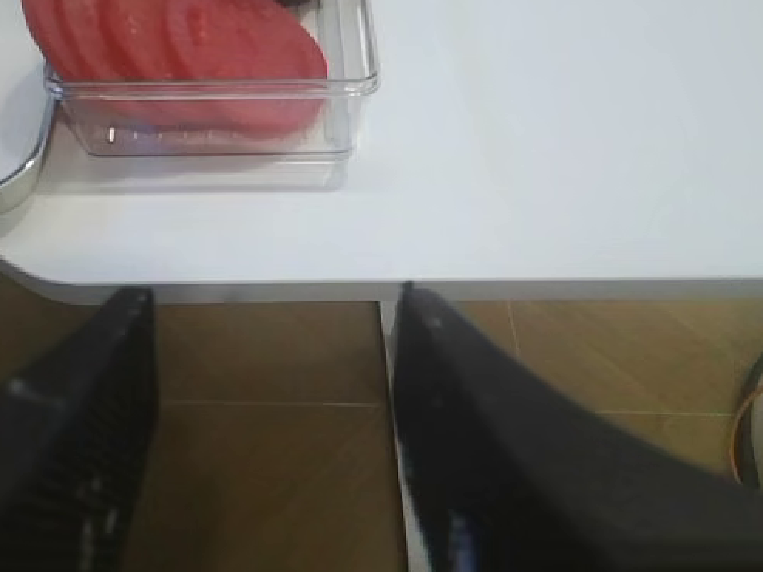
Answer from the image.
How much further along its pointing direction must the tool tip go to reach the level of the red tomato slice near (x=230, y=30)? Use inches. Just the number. 9
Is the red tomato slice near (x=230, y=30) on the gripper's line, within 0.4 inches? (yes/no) no
